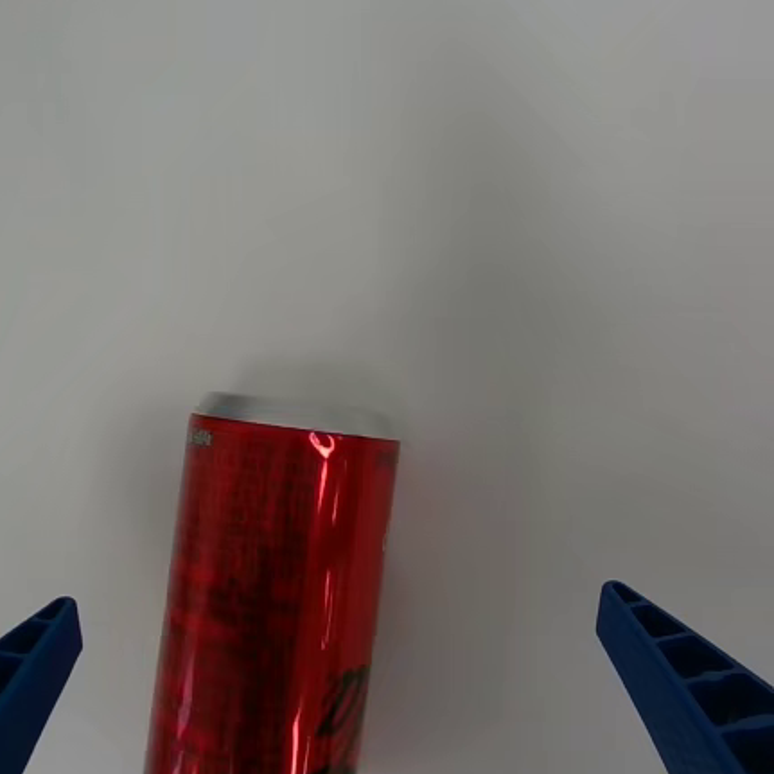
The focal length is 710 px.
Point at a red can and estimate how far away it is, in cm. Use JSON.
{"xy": [263, 670], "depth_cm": 15.3}
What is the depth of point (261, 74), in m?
0.214
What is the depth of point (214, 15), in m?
0.219
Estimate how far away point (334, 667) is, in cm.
15.8
